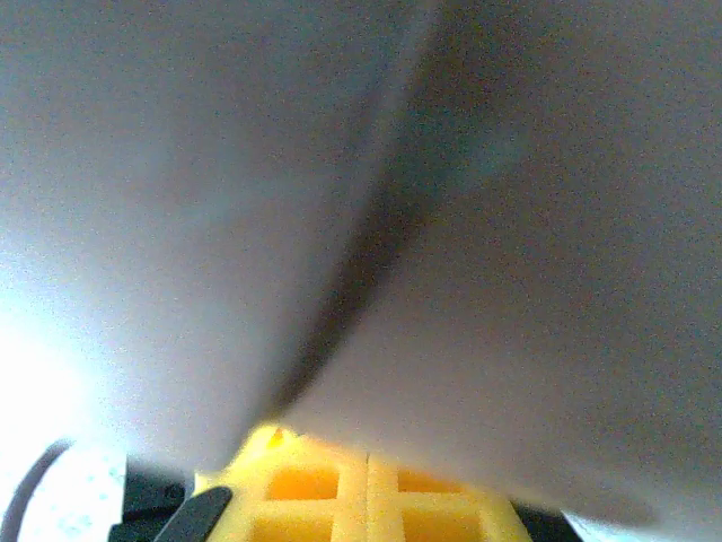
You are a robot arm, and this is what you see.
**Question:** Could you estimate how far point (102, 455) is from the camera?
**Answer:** 67.9 cm

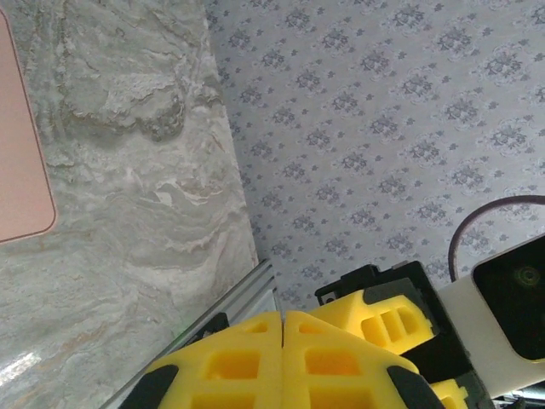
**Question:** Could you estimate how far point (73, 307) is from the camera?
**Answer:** 35.8 cm

